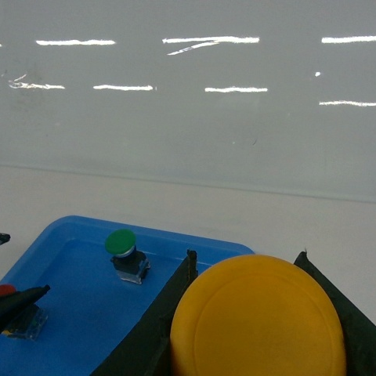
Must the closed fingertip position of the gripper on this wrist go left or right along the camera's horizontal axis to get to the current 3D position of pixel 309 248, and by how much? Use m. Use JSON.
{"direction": "right", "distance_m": 0.154}

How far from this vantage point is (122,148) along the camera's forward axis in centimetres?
60.7

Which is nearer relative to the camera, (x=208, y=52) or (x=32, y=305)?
(x=32, y=305)

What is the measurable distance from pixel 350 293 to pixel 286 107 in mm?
287

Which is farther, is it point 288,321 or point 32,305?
point 32,305

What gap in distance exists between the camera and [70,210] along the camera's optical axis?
0.567 m

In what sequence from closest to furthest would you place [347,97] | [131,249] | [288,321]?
[288,321]
[131,249]
[347,97]

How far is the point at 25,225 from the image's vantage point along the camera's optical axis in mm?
555

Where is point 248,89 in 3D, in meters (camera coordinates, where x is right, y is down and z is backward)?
(0.096, -0.156, -0.496)

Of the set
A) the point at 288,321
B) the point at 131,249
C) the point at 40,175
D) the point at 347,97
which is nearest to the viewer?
the point at 288,321

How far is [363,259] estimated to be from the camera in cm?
40.5

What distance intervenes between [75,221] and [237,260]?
1.515 feet

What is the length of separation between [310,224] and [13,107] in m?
0.606

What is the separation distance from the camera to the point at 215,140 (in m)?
0.541

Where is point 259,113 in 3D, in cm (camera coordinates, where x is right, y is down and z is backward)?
(11.5, -12.0, -50.2)

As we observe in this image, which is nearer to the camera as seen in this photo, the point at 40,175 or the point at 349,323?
the point at 349,323

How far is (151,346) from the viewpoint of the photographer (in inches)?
2.49

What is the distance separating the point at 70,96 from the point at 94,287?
1.187ft

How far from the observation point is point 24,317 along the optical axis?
0.375 meters

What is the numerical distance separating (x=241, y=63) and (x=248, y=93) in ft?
0.148

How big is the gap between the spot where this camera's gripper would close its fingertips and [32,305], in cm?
36.9

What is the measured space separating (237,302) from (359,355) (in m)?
0.026

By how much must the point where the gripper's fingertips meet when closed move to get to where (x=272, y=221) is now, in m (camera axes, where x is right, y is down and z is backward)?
(0.112, 0.028, -0.378)

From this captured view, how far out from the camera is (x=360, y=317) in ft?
0.225

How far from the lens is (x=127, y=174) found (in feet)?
2.038

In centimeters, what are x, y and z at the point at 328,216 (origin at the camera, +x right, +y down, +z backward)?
(21.6, 4.5, -46.8)

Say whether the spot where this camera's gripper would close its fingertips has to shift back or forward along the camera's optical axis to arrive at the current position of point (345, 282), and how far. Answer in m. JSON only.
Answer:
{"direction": "forward", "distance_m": 0.286}
